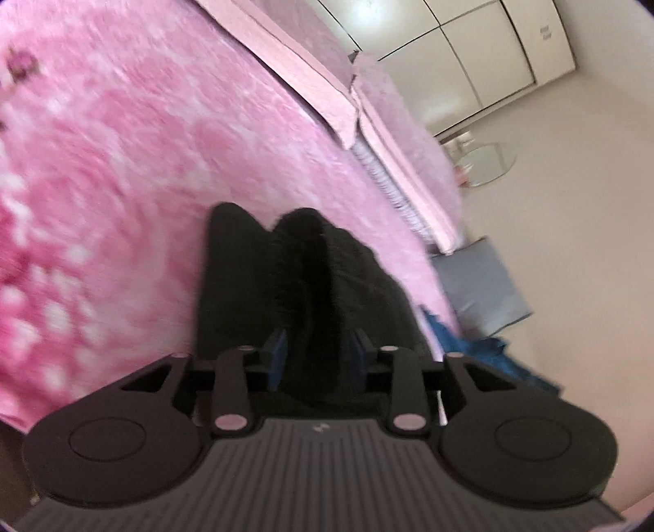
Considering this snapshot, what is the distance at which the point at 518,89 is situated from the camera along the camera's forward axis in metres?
1.881

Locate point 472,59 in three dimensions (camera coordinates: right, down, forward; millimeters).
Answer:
(1112, -1508, 1729)

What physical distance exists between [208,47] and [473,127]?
2271 mm

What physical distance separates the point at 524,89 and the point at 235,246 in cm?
279.4

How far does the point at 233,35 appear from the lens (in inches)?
20.01

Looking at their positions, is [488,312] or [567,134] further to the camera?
[567,134]

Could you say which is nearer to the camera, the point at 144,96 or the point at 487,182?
the point at 144,96

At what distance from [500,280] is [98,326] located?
126.8 cm

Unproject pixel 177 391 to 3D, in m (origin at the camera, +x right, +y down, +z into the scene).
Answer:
(-0.039, 0.034, 0.071)

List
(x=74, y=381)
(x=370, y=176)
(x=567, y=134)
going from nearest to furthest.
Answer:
(x=74, y=381) < (x=370, y=176) < (x=567, y=134)

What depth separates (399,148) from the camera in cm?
85.9

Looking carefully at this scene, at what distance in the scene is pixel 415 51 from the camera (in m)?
1.710

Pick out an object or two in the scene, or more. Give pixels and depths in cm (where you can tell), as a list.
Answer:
- pink bed (123, 164): 19.4 cm
- black trousers (311, 287)

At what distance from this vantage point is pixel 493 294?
3.479ft

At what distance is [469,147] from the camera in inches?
78.67

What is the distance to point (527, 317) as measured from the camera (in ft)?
3.546

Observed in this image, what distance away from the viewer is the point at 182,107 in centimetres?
29.8

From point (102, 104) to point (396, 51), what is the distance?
2119 mm
